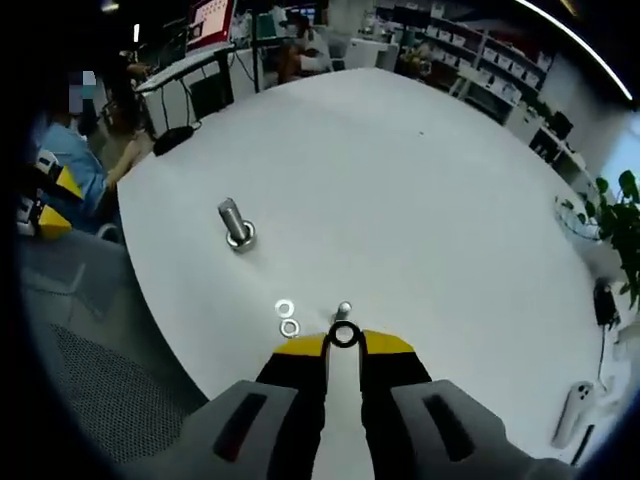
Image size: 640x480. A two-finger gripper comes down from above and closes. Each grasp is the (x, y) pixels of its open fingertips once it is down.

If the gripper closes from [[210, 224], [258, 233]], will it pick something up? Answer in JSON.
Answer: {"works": true}

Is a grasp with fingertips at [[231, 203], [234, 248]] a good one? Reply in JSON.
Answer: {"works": true}

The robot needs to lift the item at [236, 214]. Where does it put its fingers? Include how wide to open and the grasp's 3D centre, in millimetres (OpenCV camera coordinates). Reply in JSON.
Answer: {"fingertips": [[211, 229], [260, 218]], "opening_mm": 57, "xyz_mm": [-107, -15, 206]}

